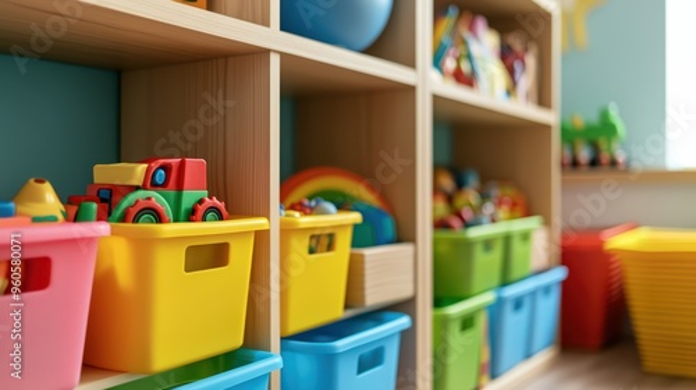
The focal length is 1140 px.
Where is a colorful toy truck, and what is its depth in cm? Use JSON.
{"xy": [152, 192], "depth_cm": 185.5}
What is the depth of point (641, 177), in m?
3.312
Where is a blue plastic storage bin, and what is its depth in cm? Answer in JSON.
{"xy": [511, 325], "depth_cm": 277.1}
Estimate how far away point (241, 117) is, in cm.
199.8
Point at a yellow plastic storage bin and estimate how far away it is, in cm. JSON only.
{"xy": [170, 294], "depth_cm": 183.9}
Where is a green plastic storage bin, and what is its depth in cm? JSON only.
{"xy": [468, 261], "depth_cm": 255.6}
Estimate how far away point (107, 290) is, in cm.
184.9
